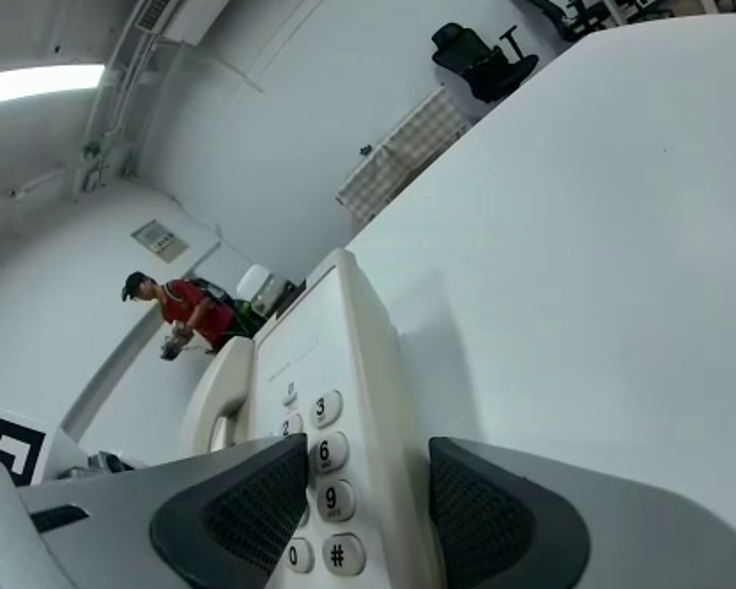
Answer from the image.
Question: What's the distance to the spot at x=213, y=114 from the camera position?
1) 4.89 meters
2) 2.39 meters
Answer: 2

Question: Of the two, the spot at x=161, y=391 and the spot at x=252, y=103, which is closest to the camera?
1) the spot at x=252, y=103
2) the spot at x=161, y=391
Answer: 2

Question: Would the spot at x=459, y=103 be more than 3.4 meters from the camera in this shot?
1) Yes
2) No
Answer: 2

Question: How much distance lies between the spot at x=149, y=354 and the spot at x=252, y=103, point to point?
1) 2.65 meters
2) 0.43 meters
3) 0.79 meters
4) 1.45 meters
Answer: 1

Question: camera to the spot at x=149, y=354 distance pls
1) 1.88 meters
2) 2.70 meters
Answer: 1

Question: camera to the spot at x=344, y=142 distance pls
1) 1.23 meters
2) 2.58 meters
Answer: 2

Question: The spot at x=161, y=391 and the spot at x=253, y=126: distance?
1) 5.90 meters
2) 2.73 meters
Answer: 2

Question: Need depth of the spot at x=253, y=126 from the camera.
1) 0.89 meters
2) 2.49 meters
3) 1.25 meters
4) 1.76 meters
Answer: 2

